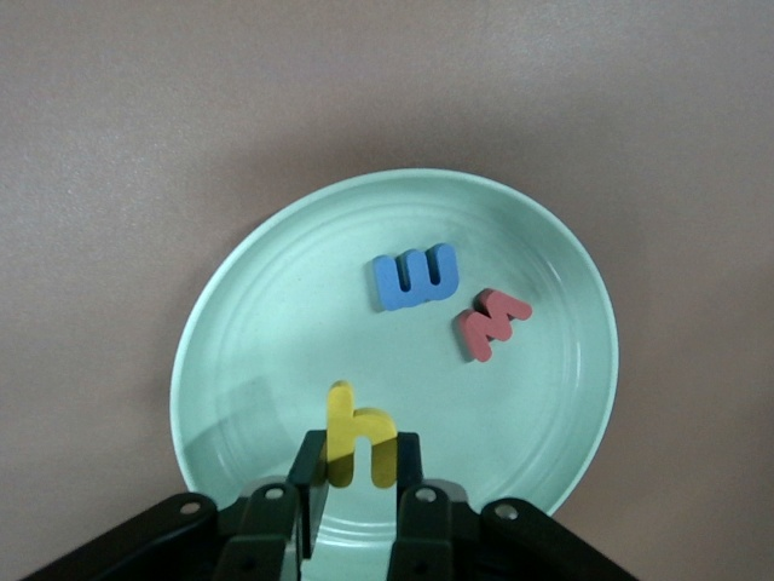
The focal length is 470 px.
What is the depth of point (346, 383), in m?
0.157
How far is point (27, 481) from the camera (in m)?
0.202
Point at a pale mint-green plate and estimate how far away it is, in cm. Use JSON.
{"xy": [241, 339], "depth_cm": 20.3}
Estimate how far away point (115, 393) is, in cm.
20.2
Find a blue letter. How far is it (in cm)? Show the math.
Pixel: (414, 276)
Edge pixels: (373, 286), (458, 268)
Size in the image = √((458 - 373)² + (286 - 268)²) = 87 px
Real size ≈ 3.9 cm
Distance = focal length · real size / size in the image = 470 · 3.9 / 87 = 21.1 cm
